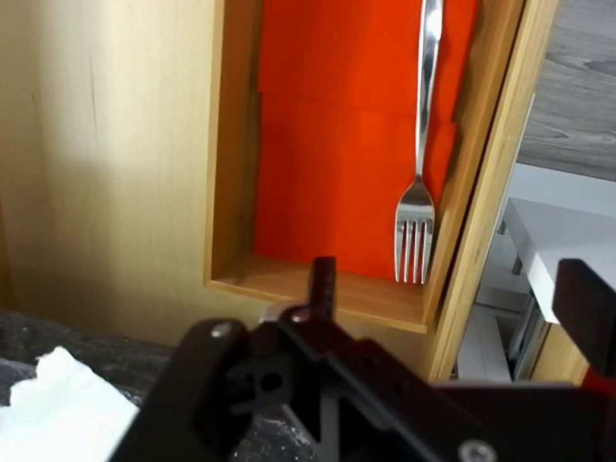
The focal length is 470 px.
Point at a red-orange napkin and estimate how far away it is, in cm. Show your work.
Pixel: (336, 149)
Edges: (259, 175), (399, 197)
Apparent span = √((399 − 259)² + (197 − 175)²) = 142 px
True span ≈ 10.2 cm
Depth = focal length × true span ÷ apparent span = 470 × 10.2 ÷ 142 = 33.8 cm
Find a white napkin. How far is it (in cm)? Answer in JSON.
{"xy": [65, 419], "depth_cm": 24.5}
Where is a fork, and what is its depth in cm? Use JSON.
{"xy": [416, 207], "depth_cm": 32.8}
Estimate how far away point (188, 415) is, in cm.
8.4
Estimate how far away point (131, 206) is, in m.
0.375
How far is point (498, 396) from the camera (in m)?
0.093
